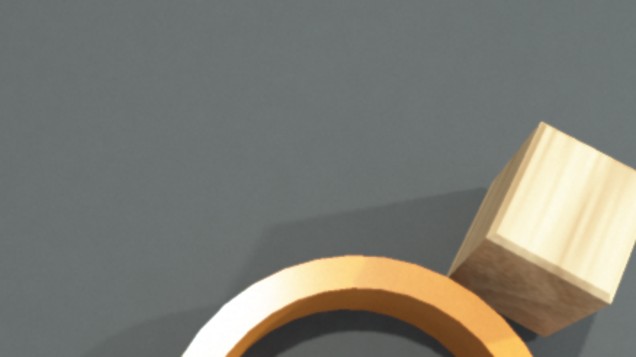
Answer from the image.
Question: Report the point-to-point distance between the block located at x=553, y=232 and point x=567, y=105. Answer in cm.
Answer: Approx. 7.5 cm.

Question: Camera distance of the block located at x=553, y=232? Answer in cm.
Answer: Approx. 17.0 cm.

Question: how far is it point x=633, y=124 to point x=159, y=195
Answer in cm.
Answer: Approx. 14.1 cm.

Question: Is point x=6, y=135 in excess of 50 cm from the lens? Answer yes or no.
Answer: No.

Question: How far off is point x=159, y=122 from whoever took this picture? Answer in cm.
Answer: Approx. 21.9 cm.

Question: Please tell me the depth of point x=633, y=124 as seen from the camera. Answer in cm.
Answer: Approx. 23.2 cm.

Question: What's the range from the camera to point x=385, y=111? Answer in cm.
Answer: Approx. 22.7 cm.

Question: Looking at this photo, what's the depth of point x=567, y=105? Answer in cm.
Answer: Approx. 23.3 cm.

